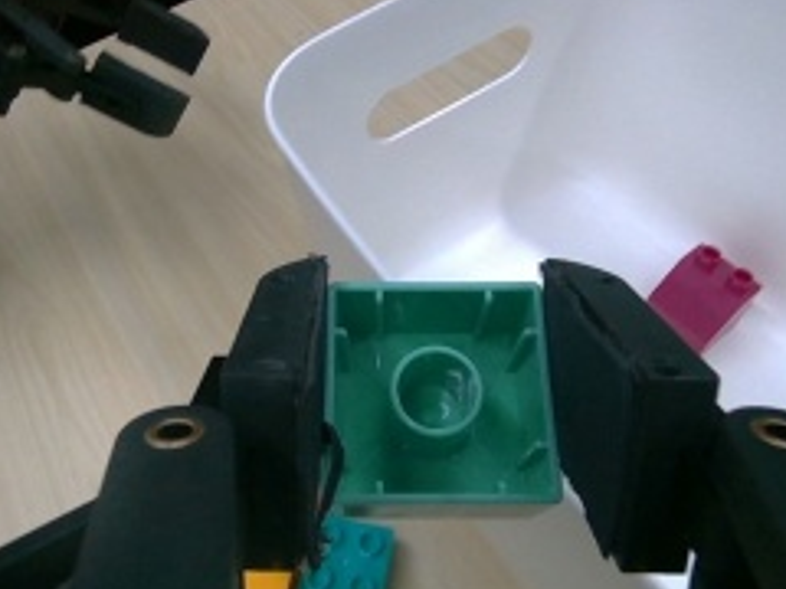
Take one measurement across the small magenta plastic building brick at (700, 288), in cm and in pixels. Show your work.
Actual size ≈ 3.2 cm
Edge pixels: (677, 265), (732, 321)
Size in pixels = √((732 − 677)² + (321 − 265)²) = 78 px
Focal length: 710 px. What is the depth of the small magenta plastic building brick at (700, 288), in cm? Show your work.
Depth = focal length × actual size / size in pixels = 710 × 3.2 / 78 = 29.1 cm
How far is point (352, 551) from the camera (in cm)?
26.7
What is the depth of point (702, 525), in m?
0.073
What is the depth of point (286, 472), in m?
0.075
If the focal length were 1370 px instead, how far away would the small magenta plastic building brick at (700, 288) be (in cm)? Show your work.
Depth = focal length × actual size / size in pixels = 1370 × 3.2 / 78 = 56.2 cm
